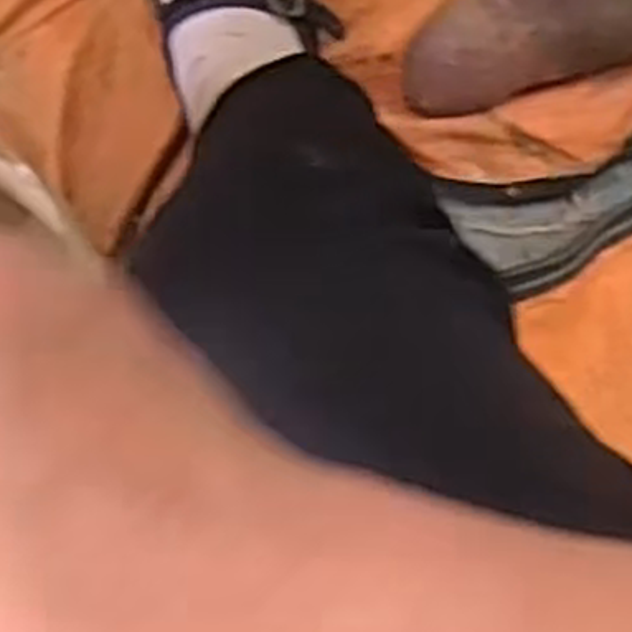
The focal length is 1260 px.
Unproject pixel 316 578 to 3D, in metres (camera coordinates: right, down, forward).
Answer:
(0.000, 0.042, 0.201)

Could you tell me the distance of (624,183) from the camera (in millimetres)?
737

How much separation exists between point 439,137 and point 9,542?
1.882 feet

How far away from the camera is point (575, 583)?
0.221 meters

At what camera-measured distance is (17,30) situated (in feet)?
2.555

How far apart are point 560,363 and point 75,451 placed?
21.70 inches

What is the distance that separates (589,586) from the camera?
0.222 meters

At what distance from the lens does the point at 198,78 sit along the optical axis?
2.081ft

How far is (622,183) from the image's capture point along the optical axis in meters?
0.736

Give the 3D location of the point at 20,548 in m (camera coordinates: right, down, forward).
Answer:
(-0.043, 0.034, 0.185)

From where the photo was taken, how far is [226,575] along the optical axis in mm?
196

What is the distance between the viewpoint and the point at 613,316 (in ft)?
2.354

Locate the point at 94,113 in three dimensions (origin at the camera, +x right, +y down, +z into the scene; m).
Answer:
(-0.131, -0.121, 0.764)

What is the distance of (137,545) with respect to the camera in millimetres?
190
